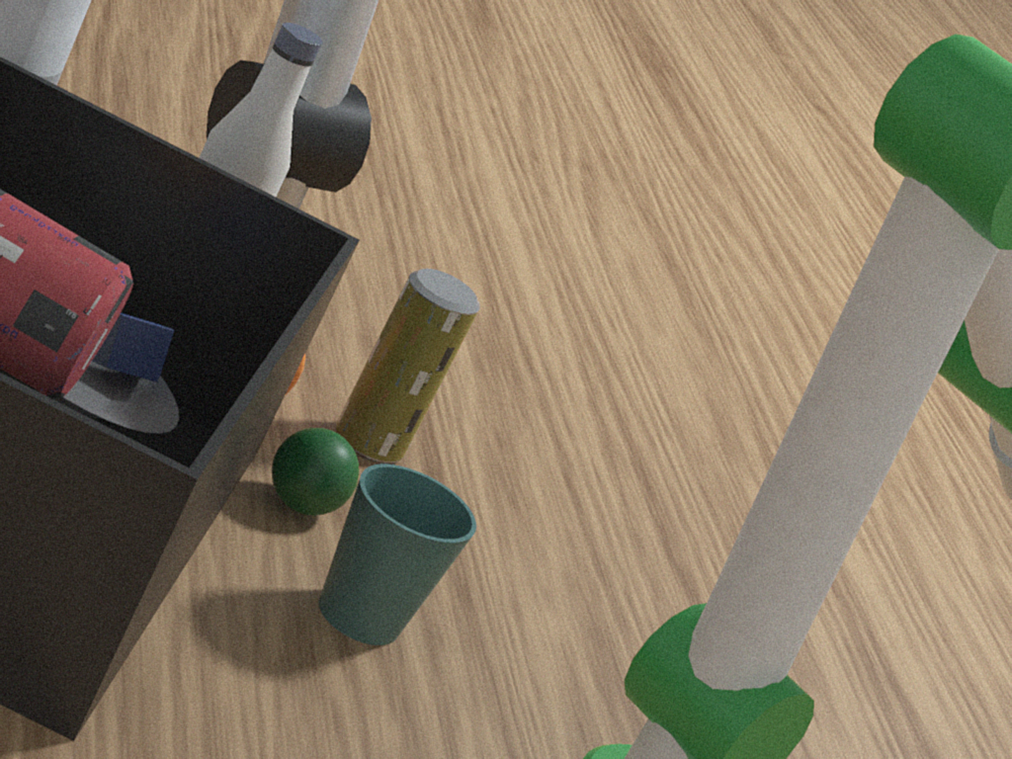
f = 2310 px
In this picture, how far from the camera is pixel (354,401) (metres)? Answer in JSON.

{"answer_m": 1.60}

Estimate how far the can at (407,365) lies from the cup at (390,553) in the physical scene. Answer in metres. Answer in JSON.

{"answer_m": 0.23}

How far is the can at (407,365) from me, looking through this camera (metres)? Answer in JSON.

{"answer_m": 1.57}

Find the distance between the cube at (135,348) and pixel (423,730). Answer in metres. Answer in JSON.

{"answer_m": 0.28}

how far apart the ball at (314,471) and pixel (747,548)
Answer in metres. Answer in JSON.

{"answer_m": 0.34}

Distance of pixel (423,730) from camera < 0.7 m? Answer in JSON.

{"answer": false}

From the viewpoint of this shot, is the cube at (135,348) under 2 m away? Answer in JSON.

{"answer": true}

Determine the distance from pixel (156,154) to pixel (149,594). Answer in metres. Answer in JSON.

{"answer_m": 0.37}

